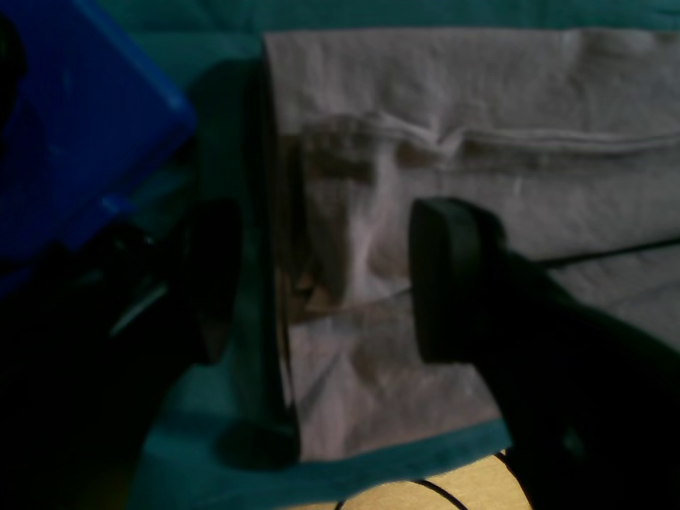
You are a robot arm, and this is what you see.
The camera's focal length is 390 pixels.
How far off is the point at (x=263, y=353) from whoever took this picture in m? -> It's 0.161m away.
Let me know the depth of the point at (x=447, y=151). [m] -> 0.140m from the camera.
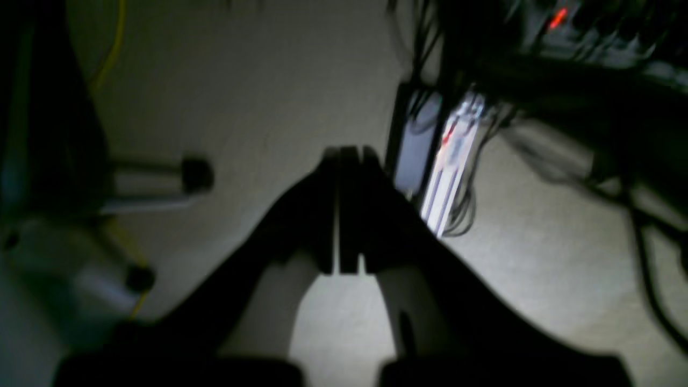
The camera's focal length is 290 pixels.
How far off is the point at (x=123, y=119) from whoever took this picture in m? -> It's 0.588m away.
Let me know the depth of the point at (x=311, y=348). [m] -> 0.823m from the camera.
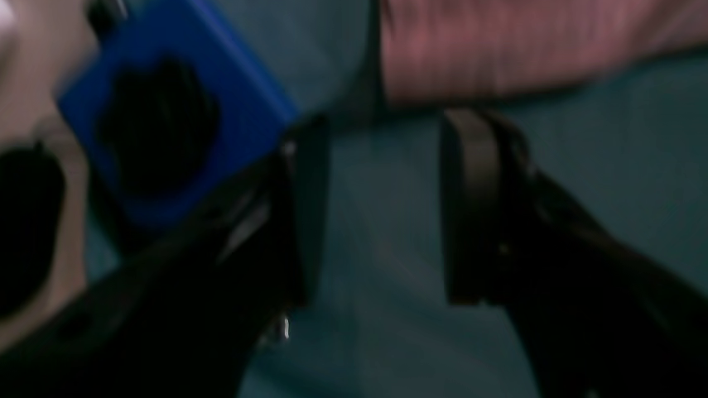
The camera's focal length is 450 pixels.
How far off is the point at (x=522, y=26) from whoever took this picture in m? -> It's 0.212m away.
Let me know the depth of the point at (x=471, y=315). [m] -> 0.210m from the camera.
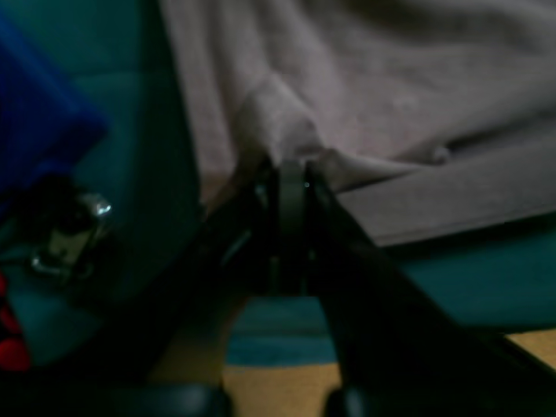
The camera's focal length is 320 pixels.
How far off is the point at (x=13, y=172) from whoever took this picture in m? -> It's 0.183m away.
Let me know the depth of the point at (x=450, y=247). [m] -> 0.172m from the camera.
